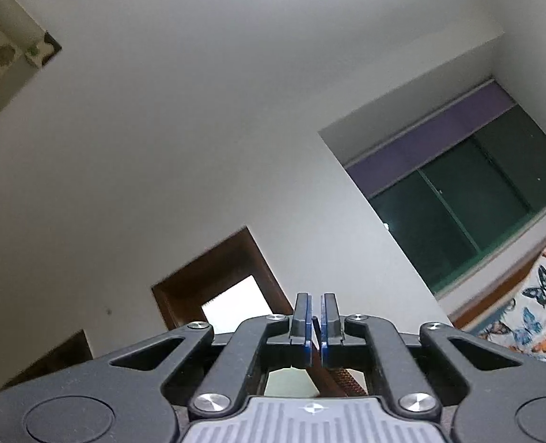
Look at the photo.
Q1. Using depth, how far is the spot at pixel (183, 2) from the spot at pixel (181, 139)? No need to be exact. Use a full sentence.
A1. The actual distance between the spot at pixel (183, 2) and the spot at pixel (181, 139) is close to 0.9 metres.

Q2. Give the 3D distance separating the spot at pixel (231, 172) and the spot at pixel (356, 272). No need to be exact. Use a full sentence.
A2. The vector from the spot at pixel (231, 172) to the spot at pixel (356, 272) has a length of 1.1 metres.

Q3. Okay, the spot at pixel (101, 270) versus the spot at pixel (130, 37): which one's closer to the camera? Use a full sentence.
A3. Between the spot at pixel (101, 270) and the spot at pixel (130, 37), the one closer to the camera is the spot at pixel (130, 37).

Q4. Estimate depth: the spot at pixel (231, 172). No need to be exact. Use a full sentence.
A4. Relative to the camera, the spot at pixel (231, 172) sits at a depth of 2.6 metres.

